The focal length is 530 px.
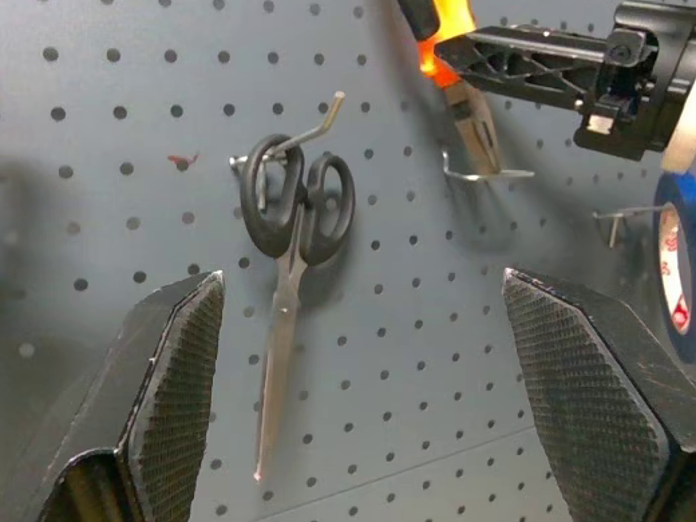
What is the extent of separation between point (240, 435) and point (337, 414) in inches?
2.18

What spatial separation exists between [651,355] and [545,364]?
0.021m

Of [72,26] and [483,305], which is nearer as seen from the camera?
[72,26]

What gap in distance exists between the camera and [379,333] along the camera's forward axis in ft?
0.984

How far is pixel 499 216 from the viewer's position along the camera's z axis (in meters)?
0.328

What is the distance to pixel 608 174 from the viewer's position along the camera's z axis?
1.200 feet

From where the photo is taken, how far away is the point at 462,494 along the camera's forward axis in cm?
34.0

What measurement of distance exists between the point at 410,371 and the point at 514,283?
0.217 metres

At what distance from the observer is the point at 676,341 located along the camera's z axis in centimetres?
35.2

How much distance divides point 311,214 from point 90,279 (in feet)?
0.337

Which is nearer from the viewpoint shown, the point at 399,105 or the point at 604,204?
the point at 399,105

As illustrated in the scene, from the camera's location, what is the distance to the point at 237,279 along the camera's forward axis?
257 millimetres

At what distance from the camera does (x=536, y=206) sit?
34.0 cm

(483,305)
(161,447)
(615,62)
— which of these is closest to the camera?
(161,447)

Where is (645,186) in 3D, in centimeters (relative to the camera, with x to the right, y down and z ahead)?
(21.0, -5.3, 38.3)

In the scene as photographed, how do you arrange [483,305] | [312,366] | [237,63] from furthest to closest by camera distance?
1. [483,305]
2. [312,366]
3. [237,63]

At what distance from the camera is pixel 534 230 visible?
13.46 inches

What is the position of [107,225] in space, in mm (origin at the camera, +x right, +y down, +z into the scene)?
(-107, -16, 228)

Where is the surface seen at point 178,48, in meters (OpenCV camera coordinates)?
(-0.078, -0.098, 0.234)

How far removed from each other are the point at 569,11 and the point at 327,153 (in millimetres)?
206

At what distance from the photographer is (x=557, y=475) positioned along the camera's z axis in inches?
3.54

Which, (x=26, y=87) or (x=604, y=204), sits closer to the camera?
(x=26, y=87)

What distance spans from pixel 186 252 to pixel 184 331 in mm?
172
